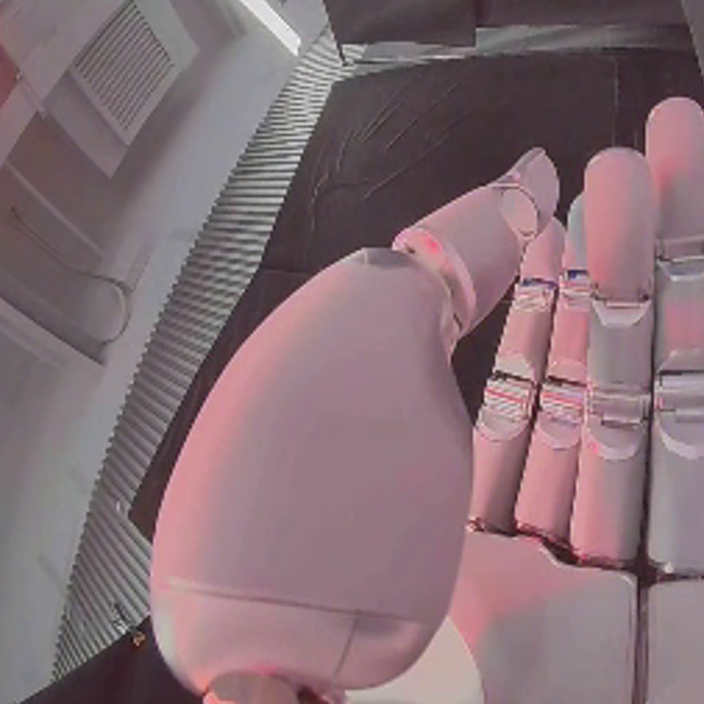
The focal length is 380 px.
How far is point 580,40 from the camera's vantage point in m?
0.842

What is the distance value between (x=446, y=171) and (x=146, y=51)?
5.582ft

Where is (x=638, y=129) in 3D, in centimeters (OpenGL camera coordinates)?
(68.1, 43.5, -67.3)

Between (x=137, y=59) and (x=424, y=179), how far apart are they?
164.1 centimetres

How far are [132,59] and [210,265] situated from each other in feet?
3.636

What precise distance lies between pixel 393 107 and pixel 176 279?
37.09 inches

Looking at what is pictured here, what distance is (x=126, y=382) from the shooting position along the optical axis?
4.306 feet

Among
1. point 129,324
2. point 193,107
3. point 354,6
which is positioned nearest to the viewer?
point 354,6

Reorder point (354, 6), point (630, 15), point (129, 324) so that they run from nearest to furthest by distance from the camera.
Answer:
point (630, 15), point (354, 6), point (129, 324)

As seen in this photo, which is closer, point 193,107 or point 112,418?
point 112,418

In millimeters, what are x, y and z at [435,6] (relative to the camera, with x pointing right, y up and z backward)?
(230, 891, -997)

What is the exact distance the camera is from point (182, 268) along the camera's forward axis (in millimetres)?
1407

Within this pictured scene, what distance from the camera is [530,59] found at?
36.71 inches

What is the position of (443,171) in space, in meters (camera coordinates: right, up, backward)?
(0.235, 0.385, -0.934)

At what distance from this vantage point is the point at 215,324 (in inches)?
46.03

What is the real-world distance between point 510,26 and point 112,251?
1.835 m

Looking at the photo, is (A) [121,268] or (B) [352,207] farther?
(A) [121,268]

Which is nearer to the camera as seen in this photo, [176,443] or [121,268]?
[176,443]

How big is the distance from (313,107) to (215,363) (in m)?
0.886

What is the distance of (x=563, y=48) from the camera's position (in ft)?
2.899

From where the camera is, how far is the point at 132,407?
1.269 m

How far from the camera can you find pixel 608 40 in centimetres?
78.7

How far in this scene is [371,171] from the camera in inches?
42.30
